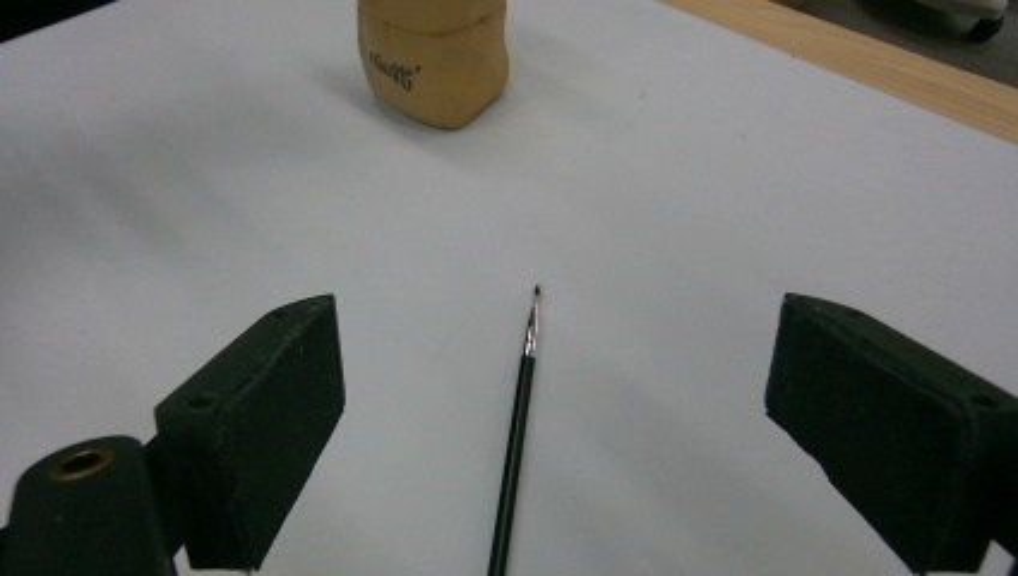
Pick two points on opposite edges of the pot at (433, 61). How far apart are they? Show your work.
True size ≈ 7.9 cm
Edge pixels: (363, 64), (507, 64)
Size in the image = 507 − 363 = 144 px
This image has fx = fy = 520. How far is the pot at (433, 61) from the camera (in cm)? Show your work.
Depth = focal length × true size / size in the image = 520 × 7.9 / 144 = 28.5 cm
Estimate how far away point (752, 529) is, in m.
0.175
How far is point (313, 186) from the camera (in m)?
0.272
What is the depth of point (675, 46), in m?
0.339
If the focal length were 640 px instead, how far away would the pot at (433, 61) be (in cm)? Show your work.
Depth = focal length × true size / size in the image = 640 × 7.9 / 144 = 35.1 cm
